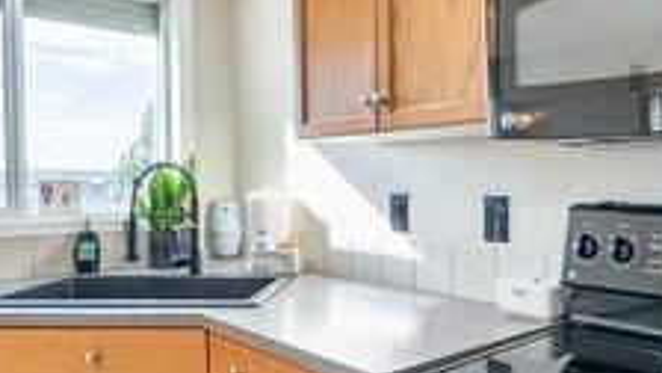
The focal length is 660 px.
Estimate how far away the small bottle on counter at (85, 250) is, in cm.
228.3
